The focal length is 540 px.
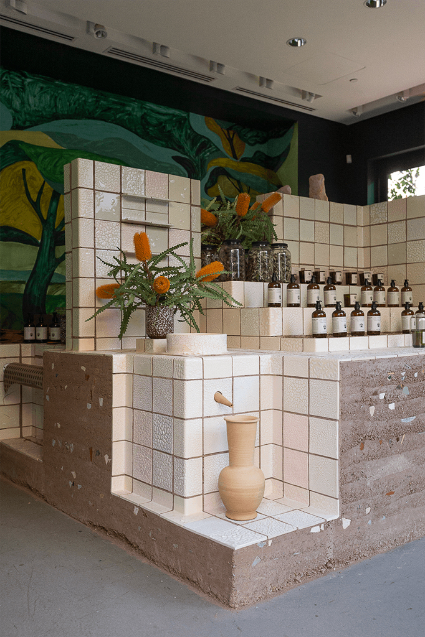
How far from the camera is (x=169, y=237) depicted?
2865 millimetres

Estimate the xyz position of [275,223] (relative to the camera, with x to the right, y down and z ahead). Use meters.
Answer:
(0.42, -0.63, 3.55)

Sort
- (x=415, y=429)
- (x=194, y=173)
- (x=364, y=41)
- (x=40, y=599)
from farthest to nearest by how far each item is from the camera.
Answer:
(x=194, y=173), (x=364, y=41), (x=415, y=429), (x=40, y=599)

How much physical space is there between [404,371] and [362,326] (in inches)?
20.5

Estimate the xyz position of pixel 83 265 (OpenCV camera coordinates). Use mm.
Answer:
(-613, -249, 2559)

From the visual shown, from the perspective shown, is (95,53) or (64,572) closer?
(64,572)

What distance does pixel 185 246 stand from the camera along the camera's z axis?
9.57ft

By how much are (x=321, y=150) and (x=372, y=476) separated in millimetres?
2941

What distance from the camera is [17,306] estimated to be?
334cm

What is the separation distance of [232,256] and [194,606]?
1.81 m

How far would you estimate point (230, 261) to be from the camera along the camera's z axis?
297cm

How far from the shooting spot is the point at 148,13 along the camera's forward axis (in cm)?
285

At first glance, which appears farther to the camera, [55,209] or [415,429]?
[55,209]

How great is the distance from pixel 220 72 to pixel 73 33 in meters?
0.95

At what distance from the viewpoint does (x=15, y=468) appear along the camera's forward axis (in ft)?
9.43

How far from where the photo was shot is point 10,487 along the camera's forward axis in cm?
284

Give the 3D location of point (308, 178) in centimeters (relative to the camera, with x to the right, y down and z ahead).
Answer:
(73, -107, 412)

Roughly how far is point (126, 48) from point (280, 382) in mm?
2277

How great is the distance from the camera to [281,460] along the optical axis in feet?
6.77

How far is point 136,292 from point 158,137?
72.9 inches

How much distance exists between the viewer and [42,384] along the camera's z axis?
8.82 ft

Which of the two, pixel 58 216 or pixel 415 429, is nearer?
pixel 415 429

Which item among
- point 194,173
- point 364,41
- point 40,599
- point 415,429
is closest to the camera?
point 40,599
